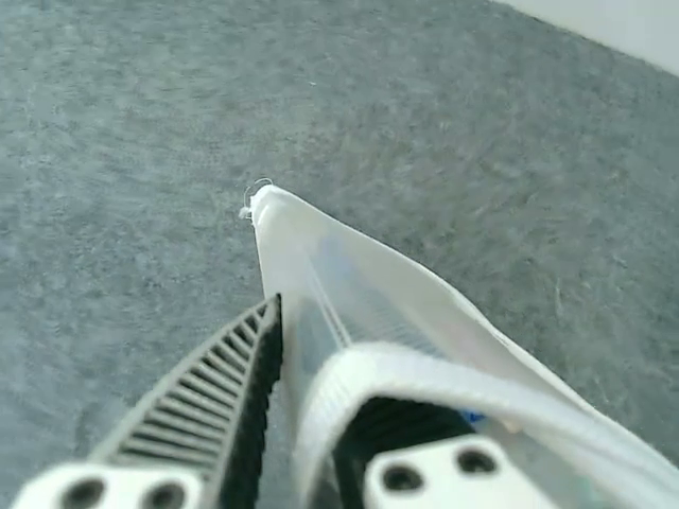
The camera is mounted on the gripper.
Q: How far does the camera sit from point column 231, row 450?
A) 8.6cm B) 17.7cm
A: A
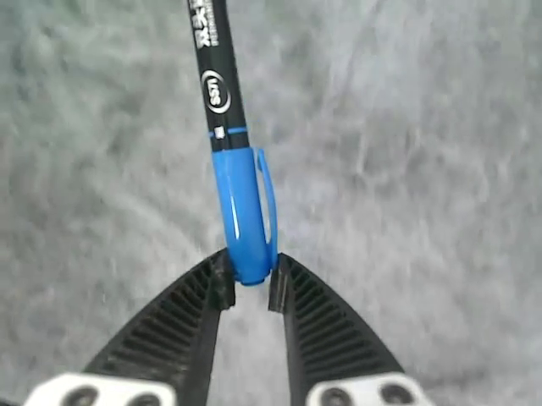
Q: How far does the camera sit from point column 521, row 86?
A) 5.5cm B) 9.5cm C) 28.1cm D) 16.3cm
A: D
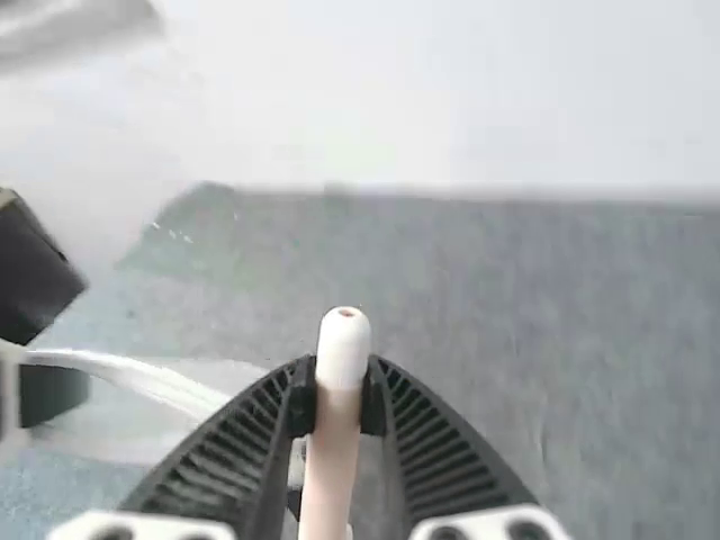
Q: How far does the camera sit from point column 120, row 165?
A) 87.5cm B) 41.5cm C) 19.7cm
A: A
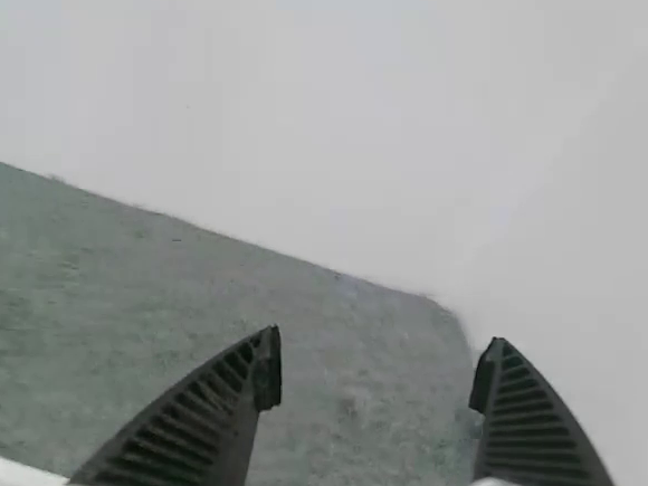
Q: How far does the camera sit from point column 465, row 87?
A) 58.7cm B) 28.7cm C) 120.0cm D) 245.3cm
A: A
